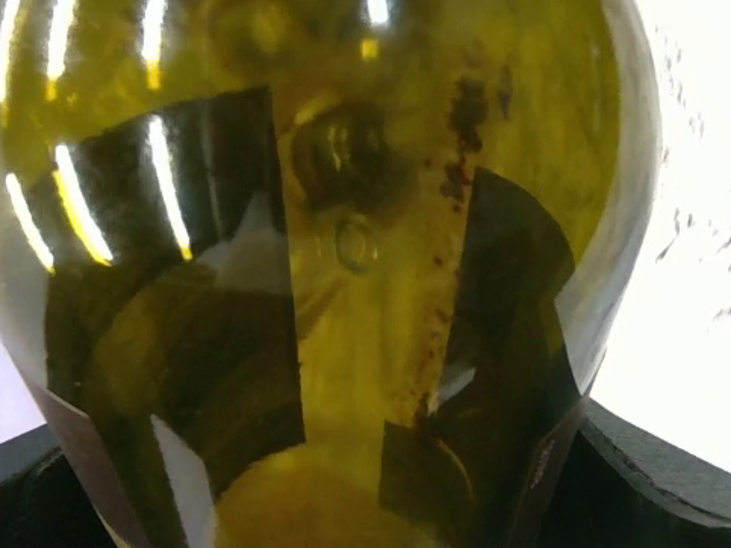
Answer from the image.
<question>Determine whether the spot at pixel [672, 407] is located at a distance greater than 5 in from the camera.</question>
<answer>Yes</answer>
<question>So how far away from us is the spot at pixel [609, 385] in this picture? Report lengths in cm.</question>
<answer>About 34.1 cm from the camera.</answer>
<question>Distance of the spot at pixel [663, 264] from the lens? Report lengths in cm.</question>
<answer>That's 32.1 cm.</answer>
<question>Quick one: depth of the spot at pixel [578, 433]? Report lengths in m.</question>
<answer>Approximately 0.104 m.</answer>
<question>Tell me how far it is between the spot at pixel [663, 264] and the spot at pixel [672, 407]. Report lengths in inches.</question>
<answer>It's about 2.8 in.</answer>
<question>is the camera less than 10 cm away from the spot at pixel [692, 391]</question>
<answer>No</answer>
